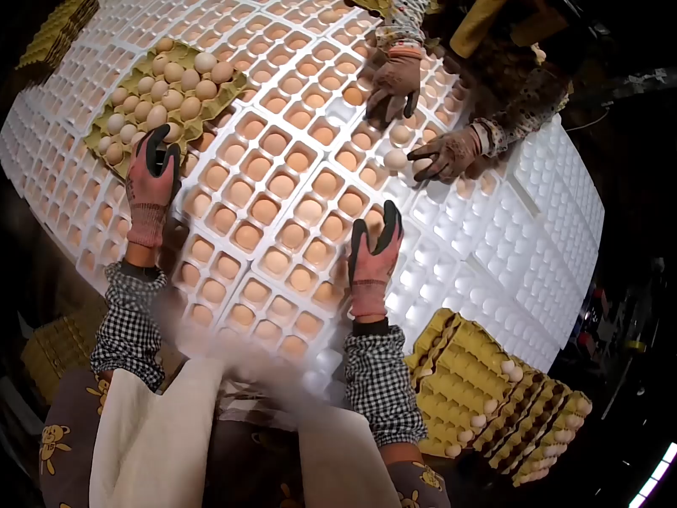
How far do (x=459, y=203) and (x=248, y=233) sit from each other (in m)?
0.44

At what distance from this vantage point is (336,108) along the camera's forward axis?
0.48 metres

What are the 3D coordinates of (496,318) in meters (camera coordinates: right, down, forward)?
(0.418, 0.171, 0.579)

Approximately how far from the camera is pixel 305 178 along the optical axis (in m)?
0.44

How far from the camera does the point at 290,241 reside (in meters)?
0.49

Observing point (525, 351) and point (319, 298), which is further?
point (525, 351)

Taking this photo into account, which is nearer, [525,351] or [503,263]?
[503,263]

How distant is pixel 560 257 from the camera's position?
24.59 inches

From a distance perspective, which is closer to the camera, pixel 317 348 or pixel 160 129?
pixel 160 129

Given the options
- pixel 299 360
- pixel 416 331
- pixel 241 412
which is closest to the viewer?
pixel 241 412

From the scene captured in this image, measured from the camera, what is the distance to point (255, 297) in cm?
47.9

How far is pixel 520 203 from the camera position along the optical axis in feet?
1.88

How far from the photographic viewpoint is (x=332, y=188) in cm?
48.8

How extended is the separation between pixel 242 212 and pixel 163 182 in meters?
0.17

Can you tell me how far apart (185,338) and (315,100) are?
541 millimetres

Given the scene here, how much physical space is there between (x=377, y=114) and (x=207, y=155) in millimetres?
321

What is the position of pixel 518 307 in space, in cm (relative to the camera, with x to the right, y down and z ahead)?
(51.1, 15.2, 59.6)

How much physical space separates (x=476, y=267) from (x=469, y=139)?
0.29 m

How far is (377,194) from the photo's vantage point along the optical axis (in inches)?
19.04

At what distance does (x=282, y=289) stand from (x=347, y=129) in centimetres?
32.1

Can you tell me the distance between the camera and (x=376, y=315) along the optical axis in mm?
354

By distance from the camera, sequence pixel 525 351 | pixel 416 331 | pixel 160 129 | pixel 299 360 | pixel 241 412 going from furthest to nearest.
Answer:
pixel 525 351
pixel 416 331
pixel 299 360
pixel 160 129
pixel 241 412

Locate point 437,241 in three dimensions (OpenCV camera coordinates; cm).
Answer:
(20.7, -2.6, 51.9)
